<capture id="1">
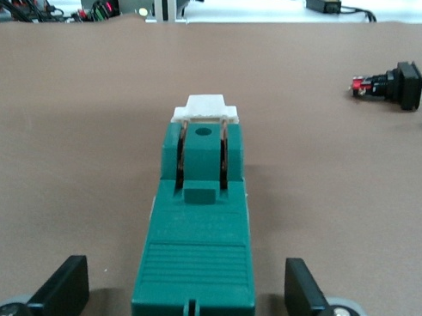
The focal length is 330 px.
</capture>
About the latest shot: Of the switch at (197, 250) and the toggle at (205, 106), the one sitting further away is the toggle.
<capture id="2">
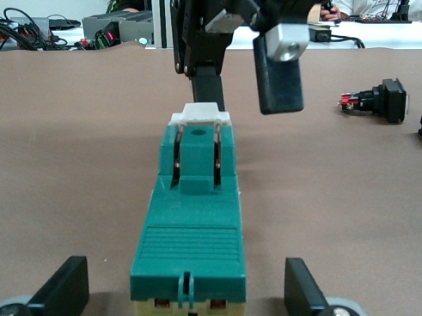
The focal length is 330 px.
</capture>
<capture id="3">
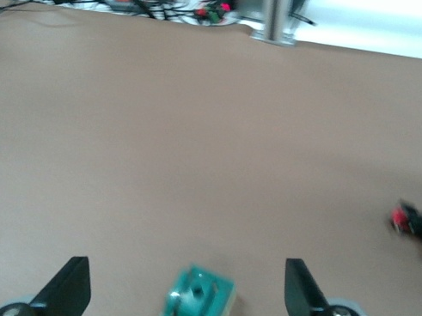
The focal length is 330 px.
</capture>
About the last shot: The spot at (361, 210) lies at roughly 378 mm from the camera.
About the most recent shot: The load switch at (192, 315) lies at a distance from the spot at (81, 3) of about 833 mm.
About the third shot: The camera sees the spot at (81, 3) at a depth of 831 mm.
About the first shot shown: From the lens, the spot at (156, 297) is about 117 mm away.
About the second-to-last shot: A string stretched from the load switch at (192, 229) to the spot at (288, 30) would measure 107 mm.
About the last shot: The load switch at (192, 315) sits 256 mm from the camera.
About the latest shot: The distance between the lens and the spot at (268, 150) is 448 mm.
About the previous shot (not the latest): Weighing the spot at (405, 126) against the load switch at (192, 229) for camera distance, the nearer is the load switch at (192, 229).
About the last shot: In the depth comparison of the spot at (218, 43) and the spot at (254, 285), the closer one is the spot at (254, 285).
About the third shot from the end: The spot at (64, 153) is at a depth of 251 mm.
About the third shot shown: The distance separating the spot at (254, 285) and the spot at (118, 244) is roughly 145 mm.
